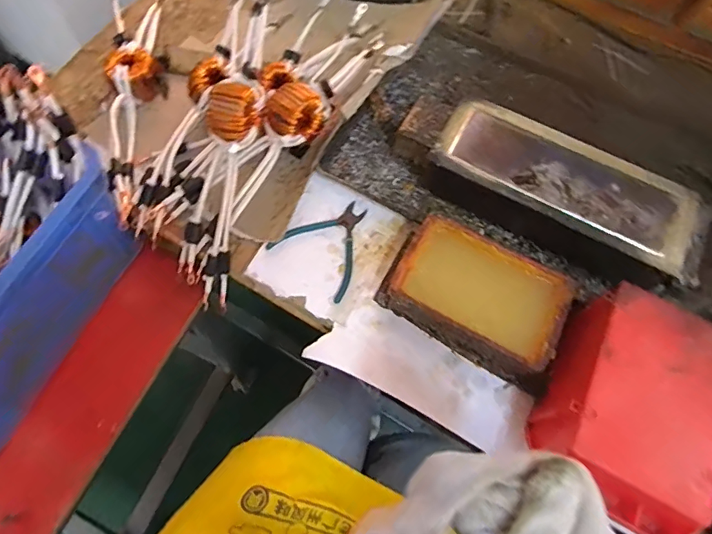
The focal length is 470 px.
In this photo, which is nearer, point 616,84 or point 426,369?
point 426,369

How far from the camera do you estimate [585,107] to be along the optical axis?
84.3cm

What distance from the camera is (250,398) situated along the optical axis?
129.7 cm

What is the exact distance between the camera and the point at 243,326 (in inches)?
47.63

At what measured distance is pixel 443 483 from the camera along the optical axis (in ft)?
1.086

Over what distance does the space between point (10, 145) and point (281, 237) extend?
1.164ft

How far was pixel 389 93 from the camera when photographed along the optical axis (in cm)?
79.3

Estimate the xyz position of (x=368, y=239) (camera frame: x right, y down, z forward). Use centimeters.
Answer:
(1.7, -4.1, 68.0)

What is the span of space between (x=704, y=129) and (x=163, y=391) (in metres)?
1.246

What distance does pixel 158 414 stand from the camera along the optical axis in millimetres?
1134

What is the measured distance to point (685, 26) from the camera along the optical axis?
85.4 centimetres

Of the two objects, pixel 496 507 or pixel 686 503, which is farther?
pixel 686 503

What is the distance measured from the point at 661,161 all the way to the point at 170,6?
0.933m

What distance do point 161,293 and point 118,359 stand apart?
0.106 metres

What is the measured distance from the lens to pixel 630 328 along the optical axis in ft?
1.684

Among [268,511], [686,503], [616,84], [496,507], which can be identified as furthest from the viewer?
[616,84]

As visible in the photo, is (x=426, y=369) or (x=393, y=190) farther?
(x=393, y=190)

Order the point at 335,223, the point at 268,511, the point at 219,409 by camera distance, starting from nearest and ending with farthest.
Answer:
1. the point at 268,511
2. the point at 335,223
3. the point at 219,409

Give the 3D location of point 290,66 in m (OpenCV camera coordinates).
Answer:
(-0.105, -0.319, 0.732)

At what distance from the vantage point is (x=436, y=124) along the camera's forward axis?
0.682 m

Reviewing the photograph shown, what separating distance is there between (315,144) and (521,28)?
474 millimetres

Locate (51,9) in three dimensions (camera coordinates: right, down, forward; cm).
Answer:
(-92.2, -78.0, 136.3)

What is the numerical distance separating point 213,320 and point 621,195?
92.8 centimetres
